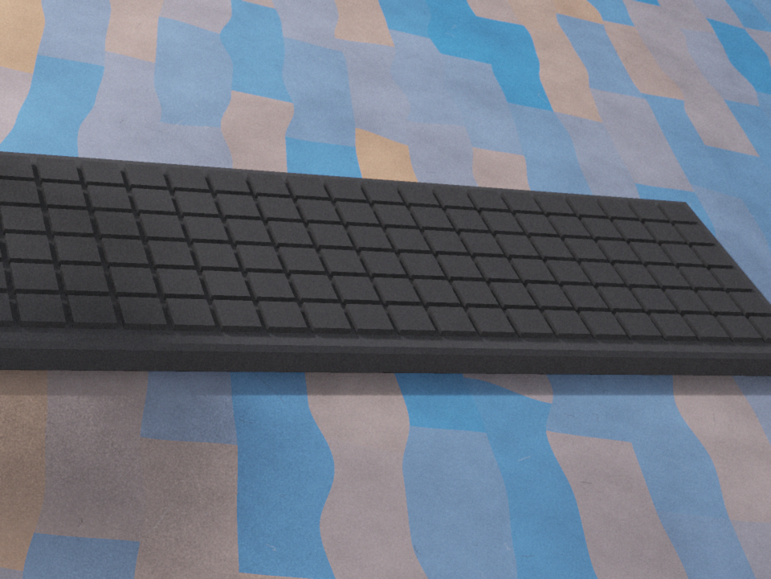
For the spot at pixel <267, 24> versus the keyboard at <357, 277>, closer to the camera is the keyboard at <357, 277>.
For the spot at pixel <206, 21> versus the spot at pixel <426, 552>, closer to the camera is the spot at pixel <426, 552>.
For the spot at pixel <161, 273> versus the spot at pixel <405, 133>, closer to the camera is the spot at pixel <161, 273>.
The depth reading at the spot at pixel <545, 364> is 57.7 cm.
